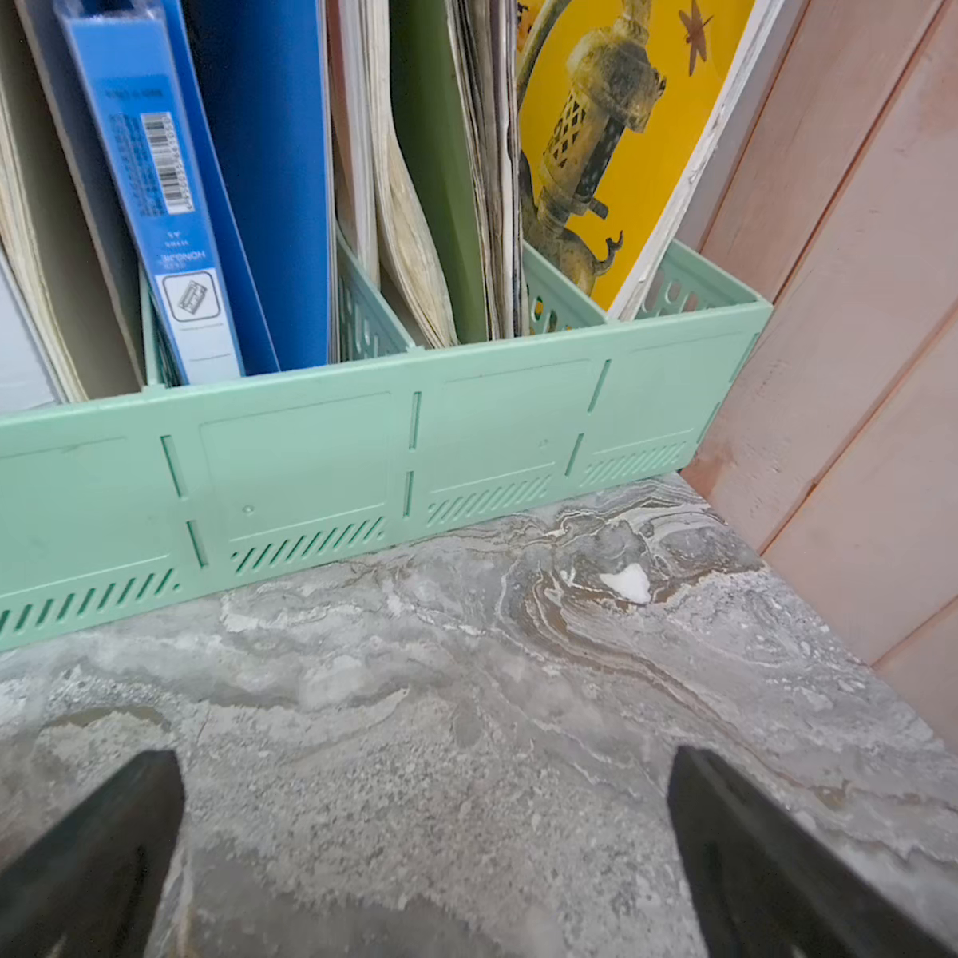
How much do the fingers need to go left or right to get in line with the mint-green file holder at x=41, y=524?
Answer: Something like 11.7 cm left.
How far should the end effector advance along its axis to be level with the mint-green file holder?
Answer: Around 7.4 cm forward.
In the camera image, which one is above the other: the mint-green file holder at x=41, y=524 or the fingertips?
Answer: The mint-green file holder at x=41, y=524 appears above the fingertips in the camera image.
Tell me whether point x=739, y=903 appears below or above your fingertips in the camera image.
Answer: In the camera image, point x=739, y=903 is below the fingertips.
